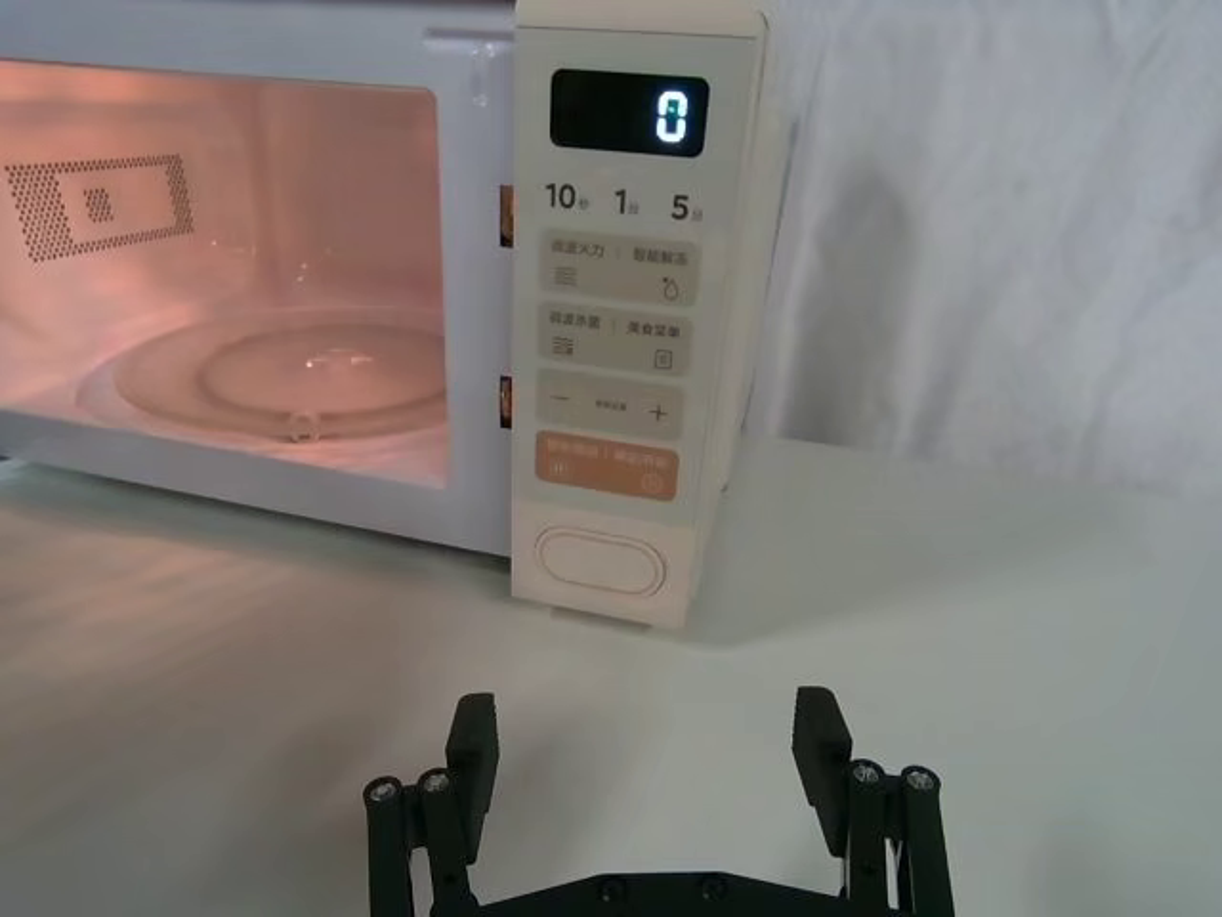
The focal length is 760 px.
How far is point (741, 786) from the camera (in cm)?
27.8
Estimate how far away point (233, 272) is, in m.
0.613
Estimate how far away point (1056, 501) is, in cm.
50.0
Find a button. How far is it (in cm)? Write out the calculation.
Pixel: (602, 566)
Endpoints: (535, 549), (665, 573)
Size in the image = √((665 − 535)² + (573 − 549)²) = 132 px
Actual size ≈ 5.8 cm
Depth = focal length × actual size / size in the image = 760 × 5.8 / 132 = 33.4 cm
